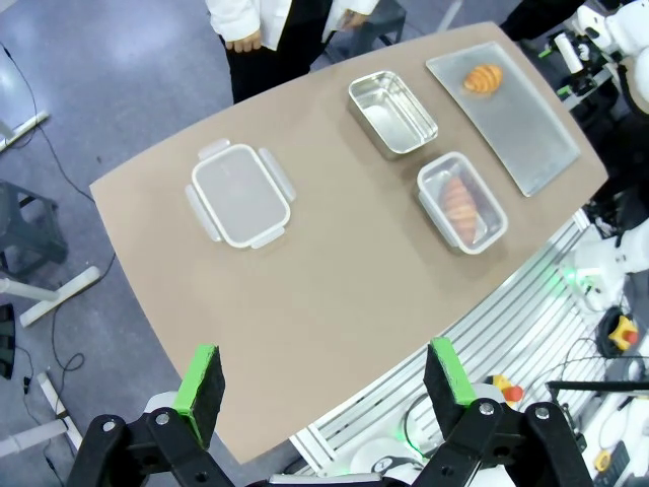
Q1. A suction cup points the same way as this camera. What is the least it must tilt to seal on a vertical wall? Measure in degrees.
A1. 73°

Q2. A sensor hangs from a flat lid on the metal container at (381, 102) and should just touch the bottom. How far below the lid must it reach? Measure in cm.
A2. 5.2cm

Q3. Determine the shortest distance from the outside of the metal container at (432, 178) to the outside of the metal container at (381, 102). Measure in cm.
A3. 4.2cm

